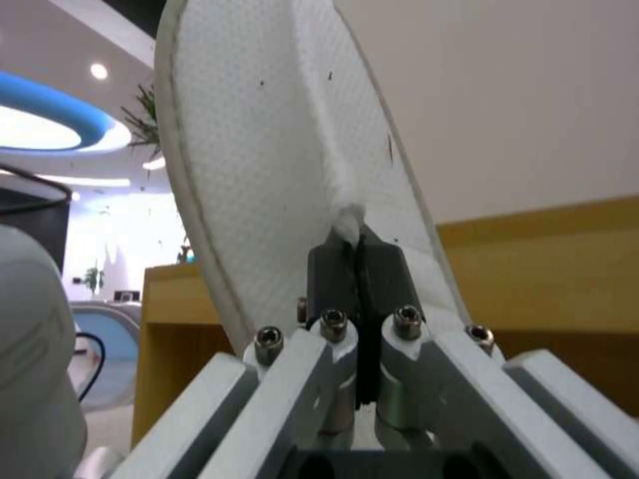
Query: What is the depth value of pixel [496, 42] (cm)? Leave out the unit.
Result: 89.6
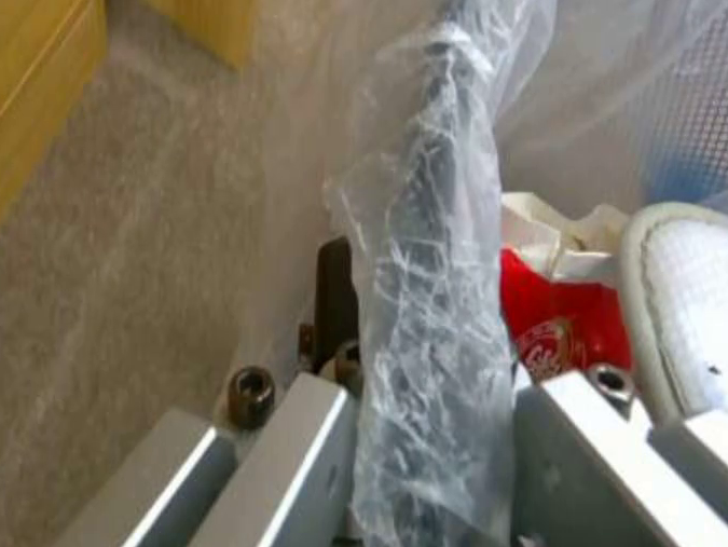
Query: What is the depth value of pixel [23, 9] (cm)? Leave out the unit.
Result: 41.2
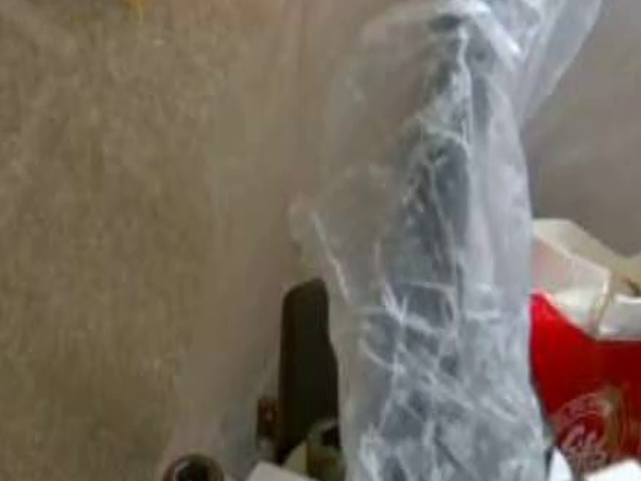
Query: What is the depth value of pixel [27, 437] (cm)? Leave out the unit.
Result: 44.5
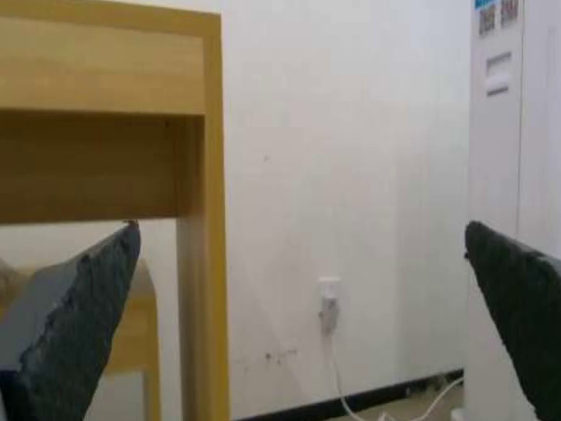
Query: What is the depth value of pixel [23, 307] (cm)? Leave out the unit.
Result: 8.6
